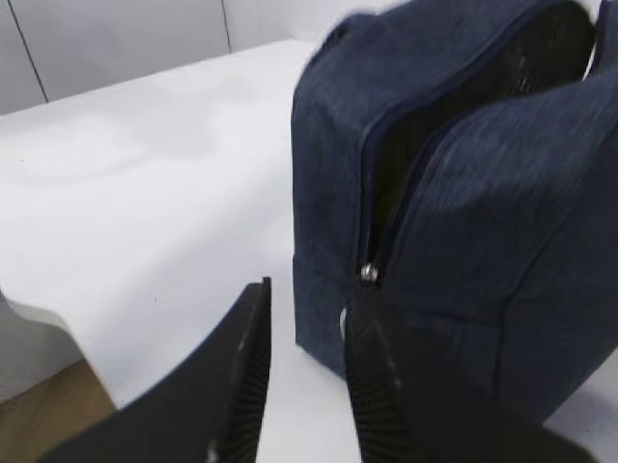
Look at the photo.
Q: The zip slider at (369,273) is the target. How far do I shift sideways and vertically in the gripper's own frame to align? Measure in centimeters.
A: right 2.7 centimeters, down 2.9 centimeters
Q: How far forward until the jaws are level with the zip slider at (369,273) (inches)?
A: around 2.6 inches
